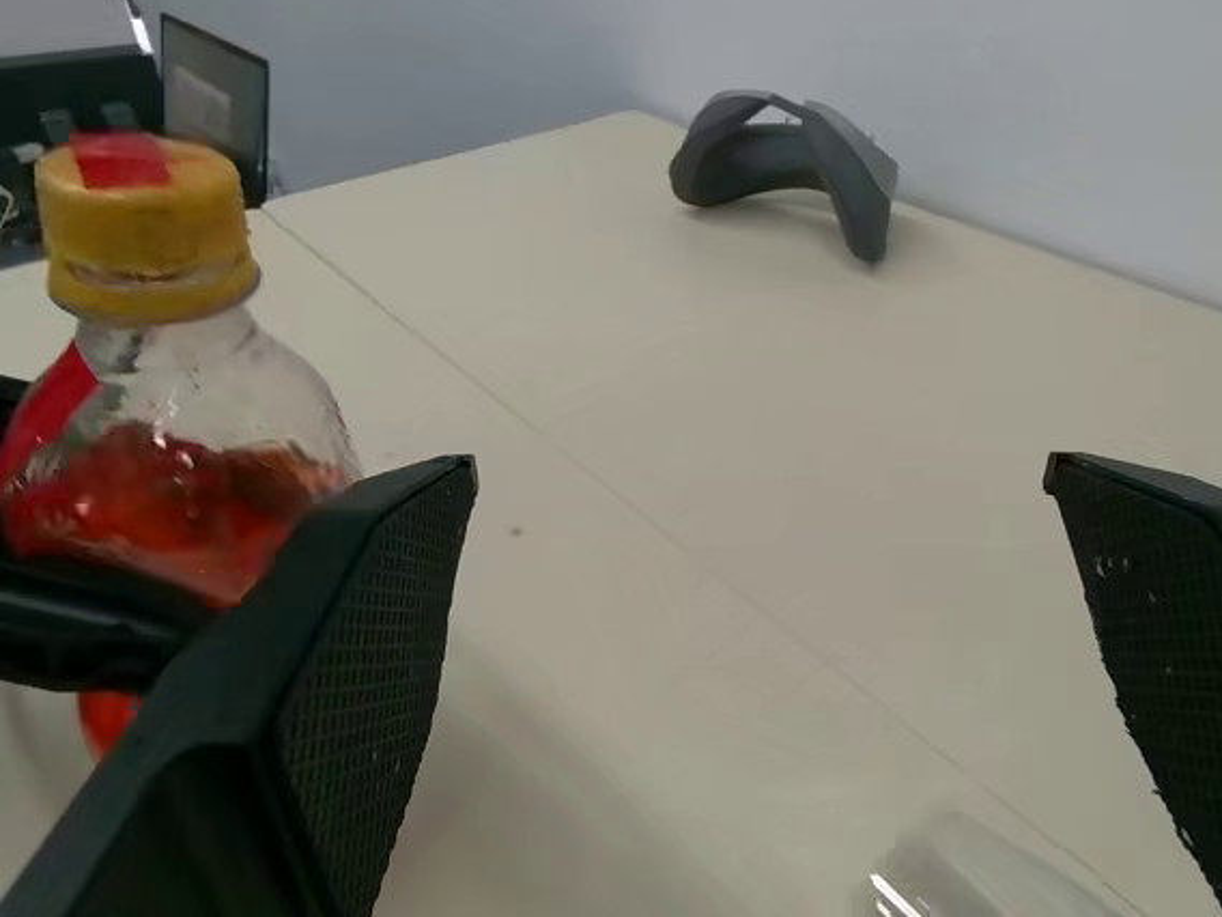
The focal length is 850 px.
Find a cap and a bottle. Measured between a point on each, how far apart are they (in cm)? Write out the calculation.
Cap: pixel (140, 212), depth ≈ 12.9 cm
Bottle: pixel (175, 444), depth ≈ 14.9 cm
Offset in the image plane ≈ 3.7 cm
Depth offset = 14.9 - 12.9 = 2.0 cm
Distance = sqrt(offset in the image plane^2 + depth offset^2) = sqrt(3.7^2 + 2.0^2) = 4.2 cm
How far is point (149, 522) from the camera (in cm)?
15.0
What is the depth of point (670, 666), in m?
0.310
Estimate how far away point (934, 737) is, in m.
0.285
